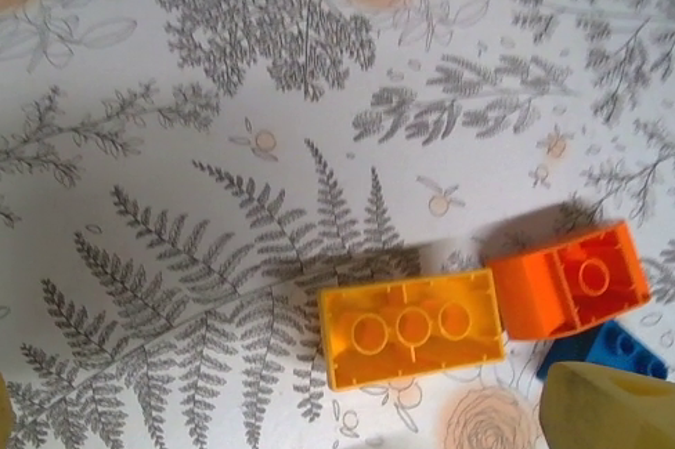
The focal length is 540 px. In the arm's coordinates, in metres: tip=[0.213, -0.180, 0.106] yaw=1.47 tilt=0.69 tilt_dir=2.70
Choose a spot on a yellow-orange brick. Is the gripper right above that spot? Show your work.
Yellow-orange brick: pixel (412, 336)
Going straight down, the gripper lands at: (201, 346)
Error right in the picture ≈ 0.069 m
Error up in the picture ≈ 0.002 m
Picture right, in the arm's axes = (cos(yaw), sin(yaw)) = (cos(1.47), sin(1.47)) = (0.101, 0.995)
Picture up, in the arm's axes = (-sin(yaw), cos(yaw)) = (-0.995, 0.101)
Move = error right × picture right + error up × picture up = 0.069 × (0.101, 0.995) + 0.002 × (-0.995, 0.101) = (0.005, 0.069) m
New position = tip + move = (0.213, -0.180) + (0.005, 0.069) = (0.218, -0.111) m
Length of the move = √(0.005² + 0.069²) = 0.069 m
Lined up (within 0.02 m)? 0.069 ≥ 0.02, so no
